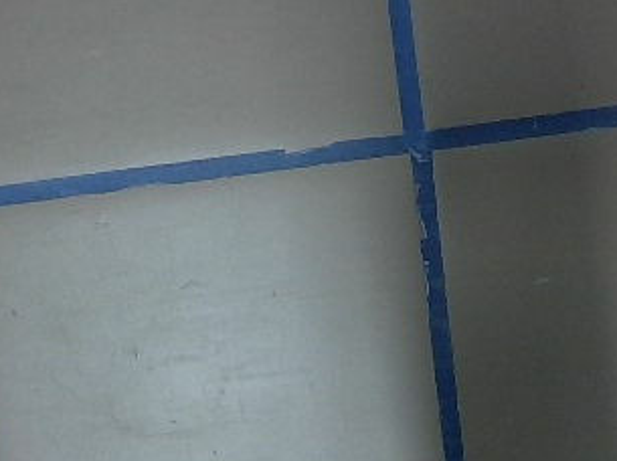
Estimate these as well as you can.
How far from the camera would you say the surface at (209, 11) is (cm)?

44.7

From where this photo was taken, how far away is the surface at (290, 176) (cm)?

45.4

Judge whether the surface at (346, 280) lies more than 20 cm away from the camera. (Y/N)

Y.

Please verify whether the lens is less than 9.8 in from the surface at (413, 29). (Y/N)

N.

